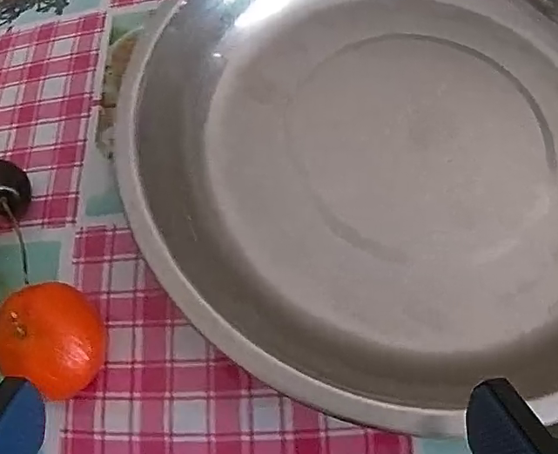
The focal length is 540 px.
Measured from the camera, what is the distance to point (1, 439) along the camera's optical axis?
0.083 m

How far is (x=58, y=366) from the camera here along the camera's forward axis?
0.512 ft

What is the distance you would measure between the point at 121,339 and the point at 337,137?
11.7 centimetres

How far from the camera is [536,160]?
20.6 cm

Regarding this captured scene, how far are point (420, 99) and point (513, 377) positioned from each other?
12.2cm

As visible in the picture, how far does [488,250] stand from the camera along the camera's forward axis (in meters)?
0.192

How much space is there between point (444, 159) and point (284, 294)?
8.6 centimetres

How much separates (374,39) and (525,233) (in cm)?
11.2

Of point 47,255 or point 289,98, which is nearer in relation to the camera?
point 47,255

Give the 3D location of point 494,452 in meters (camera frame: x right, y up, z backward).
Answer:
(0.043, -0.044, -0.093)

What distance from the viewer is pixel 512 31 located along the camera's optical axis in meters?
0.233

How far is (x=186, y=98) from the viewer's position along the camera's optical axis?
0.212 meters

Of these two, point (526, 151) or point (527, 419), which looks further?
point (526, 151)

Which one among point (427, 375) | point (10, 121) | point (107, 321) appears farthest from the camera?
point (10, 121)

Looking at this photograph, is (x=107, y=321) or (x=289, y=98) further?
(x=289, y=98)

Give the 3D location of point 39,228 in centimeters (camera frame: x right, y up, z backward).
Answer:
(-10.1, -0.1, -20.9)

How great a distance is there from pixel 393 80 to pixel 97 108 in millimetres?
135

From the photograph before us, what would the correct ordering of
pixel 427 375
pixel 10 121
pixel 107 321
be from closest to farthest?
pixel 427 375 → pixel 107 321 → pixel 10 121

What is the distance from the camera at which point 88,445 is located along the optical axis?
170mm

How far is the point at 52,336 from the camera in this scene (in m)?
0.157

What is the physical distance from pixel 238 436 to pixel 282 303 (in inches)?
1.91

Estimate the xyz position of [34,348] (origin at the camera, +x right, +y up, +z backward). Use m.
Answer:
(-0.078, -0.039, -0.155)

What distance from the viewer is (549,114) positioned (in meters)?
0.214
